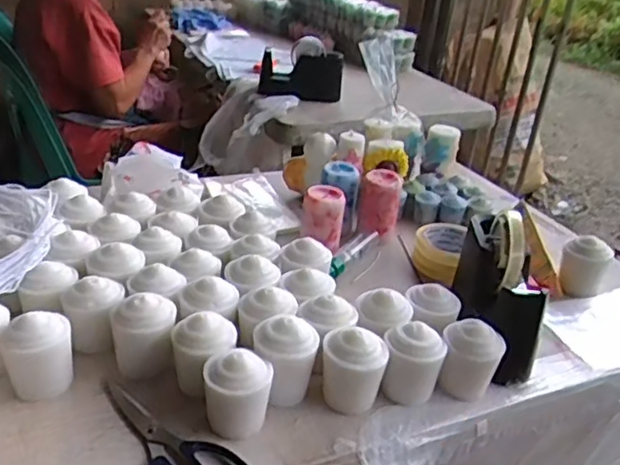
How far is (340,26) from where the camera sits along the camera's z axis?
6.294ft

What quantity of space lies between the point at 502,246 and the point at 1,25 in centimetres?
143.2

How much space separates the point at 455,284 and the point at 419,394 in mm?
203

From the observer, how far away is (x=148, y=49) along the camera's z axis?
1.667 m

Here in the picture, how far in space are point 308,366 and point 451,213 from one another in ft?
1.485

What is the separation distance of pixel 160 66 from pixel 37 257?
1284 mm

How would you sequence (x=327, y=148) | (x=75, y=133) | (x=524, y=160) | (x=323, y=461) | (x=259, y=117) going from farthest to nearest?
(x=524, y=160) → (x=75, y=133) → (x=259, y=117) → (x=327, y=148) → (x=323, y=461)

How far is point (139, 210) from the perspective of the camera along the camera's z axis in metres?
0.767

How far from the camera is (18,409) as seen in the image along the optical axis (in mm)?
537

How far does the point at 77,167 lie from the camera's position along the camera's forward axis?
5.112ft

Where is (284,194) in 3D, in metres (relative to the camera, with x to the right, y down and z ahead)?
(-0.039, -0.059, 0.973)

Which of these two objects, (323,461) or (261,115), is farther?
(261,115)

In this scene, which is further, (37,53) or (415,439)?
(37,53)

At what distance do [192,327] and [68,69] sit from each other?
111.6 cm

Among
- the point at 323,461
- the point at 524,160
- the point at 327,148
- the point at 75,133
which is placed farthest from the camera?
the point at 524,160

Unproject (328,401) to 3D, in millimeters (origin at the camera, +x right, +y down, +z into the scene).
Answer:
(17, 156, 578)

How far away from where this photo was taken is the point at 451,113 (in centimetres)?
149.9

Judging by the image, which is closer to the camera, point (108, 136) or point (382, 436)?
point (382, 436)

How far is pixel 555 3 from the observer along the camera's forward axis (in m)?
2.269

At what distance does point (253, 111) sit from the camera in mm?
1375

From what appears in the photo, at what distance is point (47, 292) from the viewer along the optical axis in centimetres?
60.1

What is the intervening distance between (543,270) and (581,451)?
21.6cm

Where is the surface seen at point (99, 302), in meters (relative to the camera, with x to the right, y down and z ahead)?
(-0.198, 0.066, 0.591)
